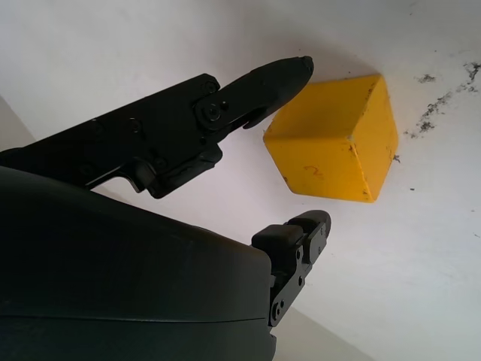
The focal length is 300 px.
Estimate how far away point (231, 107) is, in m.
0.09
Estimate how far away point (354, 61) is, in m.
0.15
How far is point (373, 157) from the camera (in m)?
0.14
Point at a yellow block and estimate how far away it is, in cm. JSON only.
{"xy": [334, 139], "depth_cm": 12.7}
